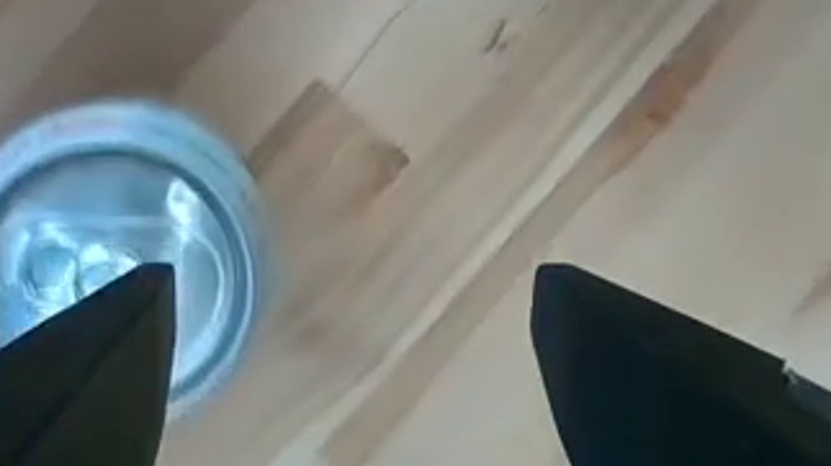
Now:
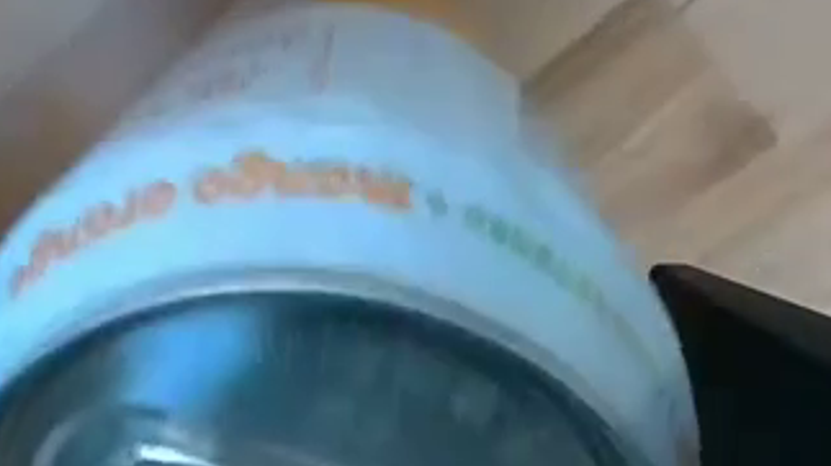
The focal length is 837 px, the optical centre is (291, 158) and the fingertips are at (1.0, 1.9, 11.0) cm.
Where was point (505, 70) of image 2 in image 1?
[241, 142]
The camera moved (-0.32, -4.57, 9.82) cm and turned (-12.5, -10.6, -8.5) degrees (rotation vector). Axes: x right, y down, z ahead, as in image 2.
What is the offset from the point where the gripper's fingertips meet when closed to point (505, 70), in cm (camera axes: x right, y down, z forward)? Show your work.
Same point in image 1: (241, 142)
Lens distortion: small
Without the rotation = (241, 142) rotated by (12.5, 10.6, 8.5) degrees = (414, -41)
Parallax in y = -41 - 70 = -111 px
Pixels from centre = -41 - 158 = -199 px
Depth = (focal length * move down - pixels from centre * move ahead) / parallax = (837 * (-4.57) - (-199) * 9.82) / (-111) = (-3825.09 - (-1954.18)) / (-111) = -1870.91 / (-111) = 16.9 cm
Right of the camera = (x - centre x) * depth / focal length = (505 - 291) * 16.9 / 837 = 4.3 cm
Down from the camera = (y - centre y) * depth / focal length = (70 - 158) * 16.9 / 837 = -1.8 cm
From the fingertips = (right, down, depth) - fingertips = (4.3, -1.8, 16.9) - (1.0, 1.9, 11.0) = (3.3, -3.7, 5.9) cm
Would closing now pinch that exact spot? no
